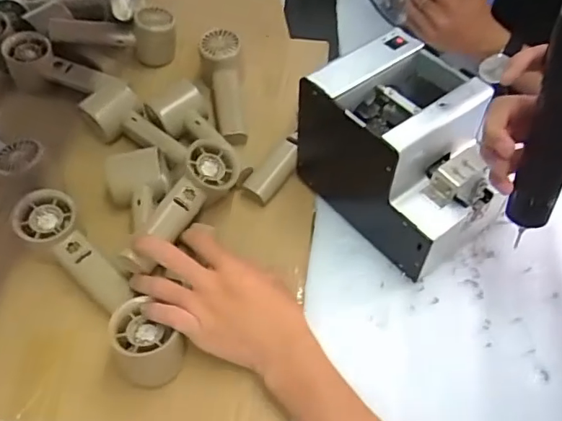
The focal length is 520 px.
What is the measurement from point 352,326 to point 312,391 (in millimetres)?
107

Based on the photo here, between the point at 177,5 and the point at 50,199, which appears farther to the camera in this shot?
the point at 177,5

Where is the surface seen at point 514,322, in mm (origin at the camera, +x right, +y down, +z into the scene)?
(216, 104, 478)

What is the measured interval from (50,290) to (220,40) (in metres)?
0.366

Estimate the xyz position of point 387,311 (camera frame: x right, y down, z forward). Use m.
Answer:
(0.101, 0.095, 0.490)

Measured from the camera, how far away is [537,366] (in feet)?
1.500

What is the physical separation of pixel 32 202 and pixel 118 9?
272 millimetres

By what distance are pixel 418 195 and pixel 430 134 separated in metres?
0.060

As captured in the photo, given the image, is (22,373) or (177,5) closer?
(22,373)

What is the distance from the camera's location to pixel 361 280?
51.2 centimetres

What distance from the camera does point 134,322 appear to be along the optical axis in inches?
17.18

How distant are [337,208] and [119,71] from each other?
0.357 metres

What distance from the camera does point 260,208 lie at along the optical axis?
1.858 feet

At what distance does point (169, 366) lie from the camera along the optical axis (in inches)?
17.64

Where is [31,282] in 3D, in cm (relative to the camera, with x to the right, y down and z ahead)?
(-24.8, 7.1, 51.6)

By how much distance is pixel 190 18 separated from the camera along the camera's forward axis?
1.666 m

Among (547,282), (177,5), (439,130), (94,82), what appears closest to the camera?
(439,130)

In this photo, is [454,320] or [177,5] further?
[177,5]

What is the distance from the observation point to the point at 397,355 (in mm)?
480

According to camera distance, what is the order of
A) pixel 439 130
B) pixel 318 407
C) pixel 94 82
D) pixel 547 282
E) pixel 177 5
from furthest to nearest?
pixel 177 5 → pixel 94 82 → pixel 547 282 → pixel 439 130 → pixel 318 407

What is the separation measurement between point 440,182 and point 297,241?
6.54 inches

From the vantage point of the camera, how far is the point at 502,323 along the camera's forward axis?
47.8 centimetres

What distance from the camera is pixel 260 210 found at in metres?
0.565
